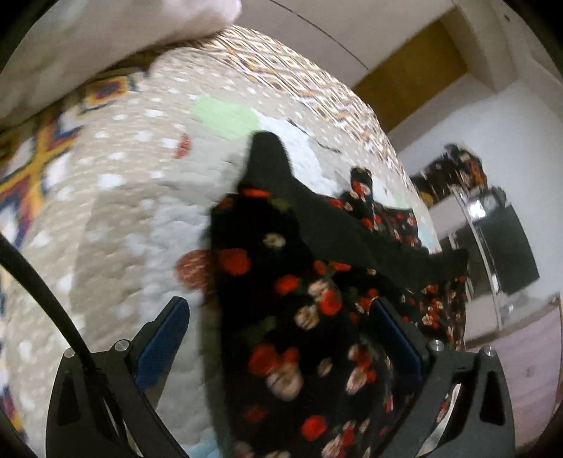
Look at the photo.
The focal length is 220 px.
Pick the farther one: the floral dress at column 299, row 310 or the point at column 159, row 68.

The point at column 159, row 68.

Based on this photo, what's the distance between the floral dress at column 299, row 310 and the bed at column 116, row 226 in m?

0.115 m.

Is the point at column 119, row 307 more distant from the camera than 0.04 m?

Yes.

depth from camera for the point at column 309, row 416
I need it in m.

0.072 m.

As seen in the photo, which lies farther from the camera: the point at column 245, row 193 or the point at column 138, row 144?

The point at column 138, row 144.

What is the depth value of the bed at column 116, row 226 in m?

0.104 m.

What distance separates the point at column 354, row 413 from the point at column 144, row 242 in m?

0.156 m.

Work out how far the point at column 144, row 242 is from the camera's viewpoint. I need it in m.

0.112 m.

